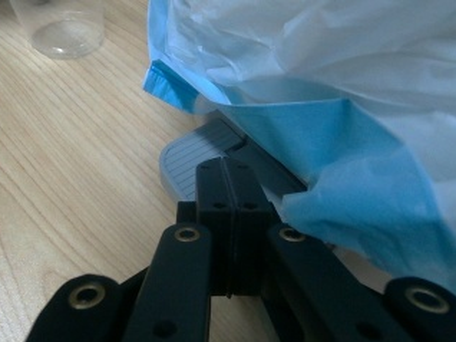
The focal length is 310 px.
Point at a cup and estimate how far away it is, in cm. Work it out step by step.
Location: (62, 23)
Edges: (23, 29), (103, 29)
Apparent size = 103 - 23 = 80 px
True size ~ 4.8 cm
Depth = focal length * true size / apparent size = 310 * 4.8 / 80 = 18.6 cm
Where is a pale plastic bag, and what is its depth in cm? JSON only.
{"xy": [352, 81], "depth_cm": 6.8}
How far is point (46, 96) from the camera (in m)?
0.179
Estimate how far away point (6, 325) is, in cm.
11.1
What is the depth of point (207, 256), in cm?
6.4
